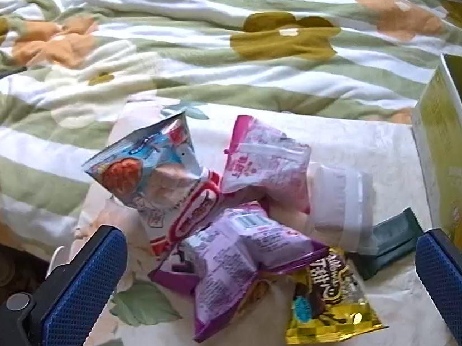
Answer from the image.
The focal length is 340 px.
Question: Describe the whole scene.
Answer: Several colourful snack packets, a translucent white container and a dark green item are piled together on a pale surface. Behind them is fabric with green and white stripes and large flowers. Two blue and black gripper fingers show at the lower left and right edges.

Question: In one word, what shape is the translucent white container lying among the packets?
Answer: Rectangular

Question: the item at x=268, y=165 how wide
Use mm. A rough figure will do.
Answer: 88 mm

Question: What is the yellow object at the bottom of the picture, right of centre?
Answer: A yellow and brown snack packet

